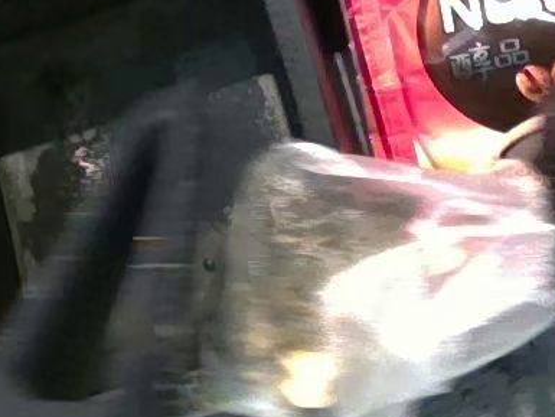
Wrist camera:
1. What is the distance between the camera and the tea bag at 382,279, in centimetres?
12.7 centimetres or so.
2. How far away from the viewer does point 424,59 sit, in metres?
0.159 metres or so.
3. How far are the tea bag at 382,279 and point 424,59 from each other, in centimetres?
Around 4.9 centimetres.
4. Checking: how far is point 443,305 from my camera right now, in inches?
Looks like 5.0 inches.
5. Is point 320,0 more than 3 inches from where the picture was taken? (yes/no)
Yes
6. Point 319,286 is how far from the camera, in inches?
Estimated at 5.1 inches.
